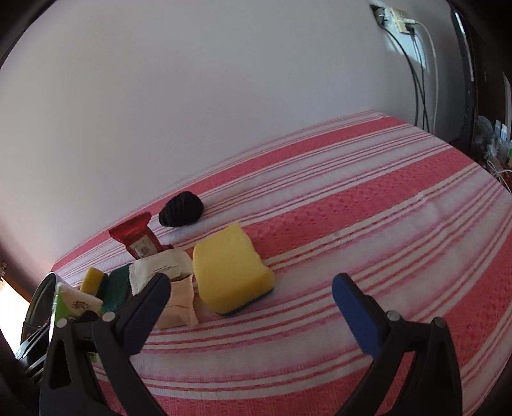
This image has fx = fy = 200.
<question>With zero at the image's left edge, would a horizontal ruler reading at the yellow sponge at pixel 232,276 exceed one at the red foil snack packet at pixel 134,233?</question>
<answer>yes</answer>
<question>After releasing the yellow sponge, which way in the camera image should the wrist move to get to the red foil snack packet at pixel 134,233, right or left?</question>
<answer>left</answer>
<question>To keep the part of the striped red cloth at pixel 365,195 in view, which half of the photo should you cover, the right or left?</question>
<answer>left</answer>
<question>If the screen darkens row by row starting at the bottom, which of the black pompom or the yellow sponge goes dark first?</question>
<answer>the yellow sponge</answer>
<question>At a constant speed, which of the black pompom or the yellow sponge would the camera reach sooner if heading straight for it?</question>
<answer>the yellow sponge</answer>
